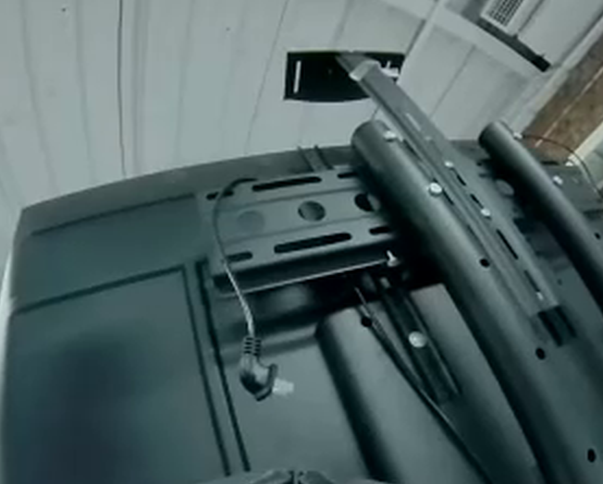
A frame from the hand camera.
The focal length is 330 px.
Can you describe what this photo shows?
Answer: It shows a large dark panel with a slotted metal bracket, several dark tubes and a hanging cable with a plug, in front of a pale panelled surface.
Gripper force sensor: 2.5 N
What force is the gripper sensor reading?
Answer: The gripper force sensor reads 2.5 N.
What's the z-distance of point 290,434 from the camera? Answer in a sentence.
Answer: The depth of point 290,434 is 27.7cm.
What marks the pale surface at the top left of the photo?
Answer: Thin dark lines
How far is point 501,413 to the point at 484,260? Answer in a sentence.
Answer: The estimated distance from the point at 484,260 to point 501,413 is 15.6cm.
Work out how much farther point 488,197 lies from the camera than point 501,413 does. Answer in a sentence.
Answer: Behind point 501,413, at a greater camera distance, sits point 488,197, by 13.3cm.
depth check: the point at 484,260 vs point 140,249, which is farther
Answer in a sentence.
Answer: Of the point at 484,260 and point 140,249, the one with the larger depth is point 140,249.
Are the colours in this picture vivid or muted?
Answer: Muted, with a grey-green tint
